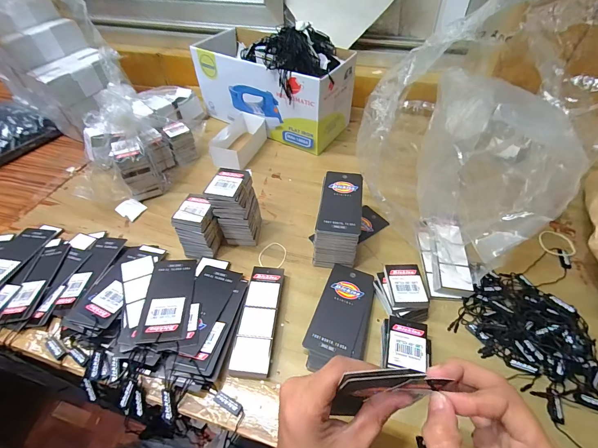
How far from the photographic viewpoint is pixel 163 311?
12.80 inches

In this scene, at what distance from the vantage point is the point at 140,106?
505 mm

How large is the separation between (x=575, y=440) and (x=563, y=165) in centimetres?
23.6

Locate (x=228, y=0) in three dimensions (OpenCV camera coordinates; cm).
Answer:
(-15.5, -49.3, 67.3)

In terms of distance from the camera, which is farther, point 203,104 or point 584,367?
point 203,104

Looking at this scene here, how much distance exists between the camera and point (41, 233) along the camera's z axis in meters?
0.428

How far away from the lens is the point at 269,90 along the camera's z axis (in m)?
0.507

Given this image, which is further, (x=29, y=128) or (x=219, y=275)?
(x=29, y=128)

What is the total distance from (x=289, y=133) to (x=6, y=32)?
456 mm

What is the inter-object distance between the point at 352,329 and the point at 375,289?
6.2cm

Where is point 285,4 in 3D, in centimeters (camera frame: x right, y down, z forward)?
(-2.7, -45.0, 62.6)

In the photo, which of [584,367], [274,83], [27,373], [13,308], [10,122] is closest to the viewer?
[584,367]

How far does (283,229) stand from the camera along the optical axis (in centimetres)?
43.5

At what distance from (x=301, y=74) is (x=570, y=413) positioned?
49.7 cm

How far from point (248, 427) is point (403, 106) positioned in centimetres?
58.7

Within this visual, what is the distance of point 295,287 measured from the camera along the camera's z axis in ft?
1.217

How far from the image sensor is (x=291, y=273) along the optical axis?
1.263 ft

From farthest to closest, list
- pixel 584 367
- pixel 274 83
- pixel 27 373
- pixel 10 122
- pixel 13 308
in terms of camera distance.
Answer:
1. pixel 27 373
2. pixel 10 122
3. pixel 274 83
4. pixel 13 308
5. pixel 584 367

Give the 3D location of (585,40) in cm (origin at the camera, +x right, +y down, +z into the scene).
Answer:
(25.3, -16.2, 27.0)

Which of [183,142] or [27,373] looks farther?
[27,373]

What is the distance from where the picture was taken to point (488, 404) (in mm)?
176

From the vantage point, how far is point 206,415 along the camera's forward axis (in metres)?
0.280

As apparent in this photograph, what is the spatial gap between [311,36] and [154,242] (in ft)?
1.254
